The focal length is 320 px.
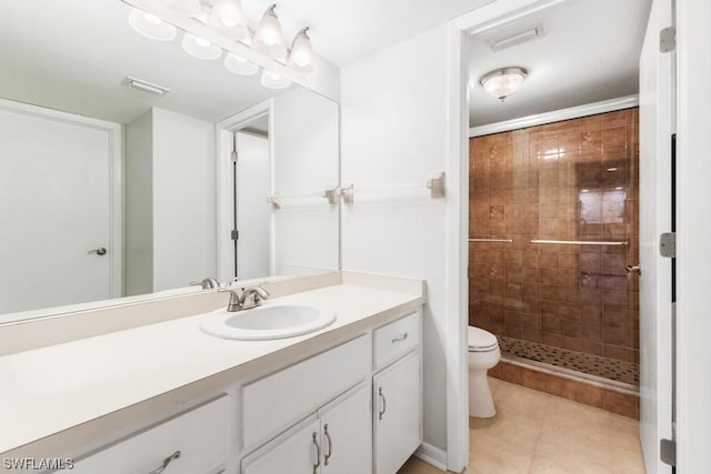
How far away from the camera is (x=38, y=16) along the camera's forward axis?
0.97m

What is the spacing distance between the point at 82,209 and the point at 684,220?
191cm

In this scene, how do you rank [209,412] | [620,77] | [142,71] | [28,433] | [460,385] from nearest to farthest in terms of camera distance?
[28,433] → [209,412] → [142,71] → [460,385] → [620,77]

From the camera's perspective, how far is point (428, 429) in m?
1.56

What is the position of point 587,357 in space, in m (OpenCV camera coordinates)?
(1.71, 0.89, 2.34)

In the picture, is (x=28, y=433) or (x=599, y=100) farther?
(x=599, y=100)

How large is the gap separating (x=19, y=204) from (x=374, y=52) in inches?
63.9

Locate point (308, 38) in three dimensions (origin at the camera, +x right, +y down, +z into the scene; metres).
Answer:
(-0.23, -0.96, 1.53)

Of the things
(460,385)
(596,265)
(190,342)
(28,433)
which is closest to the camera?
(28,433)

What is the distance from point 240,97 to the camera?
146 cm

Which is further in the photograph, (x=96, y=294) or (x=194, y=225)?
(x=194, y=225)

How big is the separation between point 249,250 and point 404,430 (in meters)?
1.08

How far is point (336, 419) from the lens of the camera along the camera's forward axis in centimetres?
105

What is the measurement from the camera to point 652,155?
4.16 ft

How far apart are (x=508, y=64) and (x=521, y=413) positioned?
83.1 inches

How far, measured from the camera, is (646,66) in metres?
1.41

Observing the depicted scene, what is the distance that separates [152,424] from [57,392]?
21 cm

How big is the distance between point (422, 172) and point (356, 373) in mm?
967

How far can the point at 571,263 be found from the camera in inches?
96.5

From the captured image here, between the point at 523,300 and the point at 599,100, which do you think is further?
the point at 523,300

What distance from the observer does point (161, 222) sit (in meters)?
1.21

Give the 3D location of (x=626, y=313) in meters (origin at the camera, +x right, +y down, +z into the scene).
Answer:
(1.89, 0.54, 2.22)

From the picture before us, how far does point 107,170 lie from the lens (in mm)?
1078
